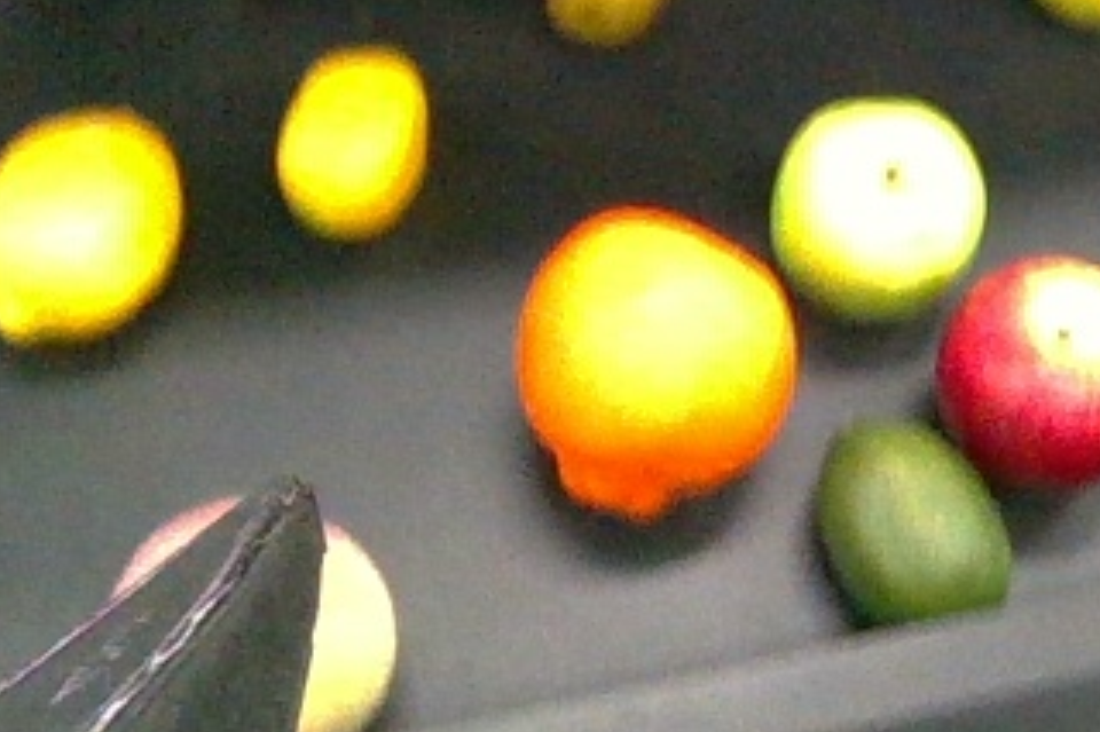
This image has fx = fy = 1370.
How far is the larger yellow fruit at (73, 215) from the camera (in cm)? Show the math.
Real size ≈ 8.5 cm
Edge pixels: (73, 111), (73, 345)
Apparent size = 345 - 111 = 234 px
Depth = focal length * real size / apparent size = 1370 * 8.5 / 234 = 49.8 cm
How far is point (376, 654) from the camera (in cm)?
41.3
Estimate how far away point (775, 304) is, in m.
0.471
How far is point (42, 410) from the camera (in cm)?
48.1
